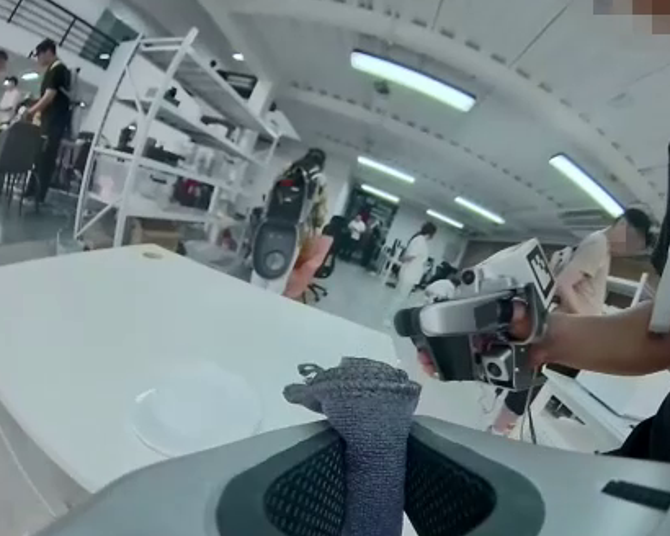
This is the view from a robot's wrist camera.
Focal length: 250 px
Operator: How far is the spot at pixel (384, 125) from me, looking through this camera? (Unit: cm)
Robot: Around 336.1 cm.
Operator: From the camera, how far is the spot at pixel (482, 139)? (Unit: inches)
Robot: I'd say 106.3 in.
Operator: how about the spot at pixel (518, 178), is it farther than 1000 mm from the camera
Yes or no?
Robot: Yes.
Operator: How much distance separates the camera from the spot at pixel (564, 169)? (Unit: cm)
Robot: Estimated at 172.7 cm.
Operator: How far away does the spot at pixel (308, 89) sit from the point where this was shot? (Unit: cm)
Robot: The spot at pixel (308, 89) sits about 335.1 cm away.
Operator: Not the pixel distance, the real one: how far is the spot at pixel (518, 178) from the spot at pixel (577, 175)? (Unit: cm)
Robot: The distance is about 149.3 cm.
